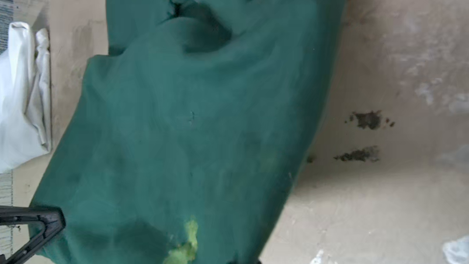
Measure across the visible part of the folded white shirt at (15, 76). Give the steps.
Physical size ≈ 22.8 cm
Edge pixels: (14, 22), (17, 166)
Size in the image = √((17 - 14)² + (166 - 22)²) = 144 px
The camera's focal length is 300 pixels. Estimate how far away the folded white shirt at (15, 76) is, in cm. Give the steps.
Depth = focal length · physical size / size in the image = 300 · 22.8 / 144 = 47.5 cm
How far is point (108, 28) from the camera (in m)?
0.32
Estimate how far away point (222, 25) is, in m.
0.20
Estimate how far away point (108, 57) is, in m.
0.29
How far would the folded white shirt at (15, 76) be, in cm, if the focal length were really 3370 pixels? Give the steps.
Depth = focal length · physical size / size in the image = 3370 · 22.8 / 144 = 533.6 cm
